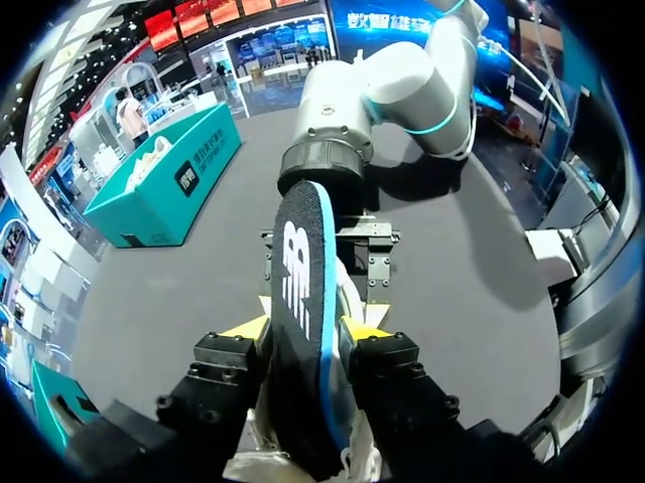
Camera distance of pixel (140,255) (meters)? ~0.346 m
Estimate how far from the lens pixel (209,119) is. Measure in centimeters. ~38.1 cm
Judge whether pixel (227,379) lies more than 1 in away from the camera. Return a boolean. true
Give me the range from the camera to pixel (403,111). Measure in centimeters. ~20.2 cm
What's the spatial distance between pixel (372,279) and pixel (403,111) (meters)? ~0.195 m
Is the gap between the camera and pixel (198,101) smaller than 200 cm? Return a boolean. false
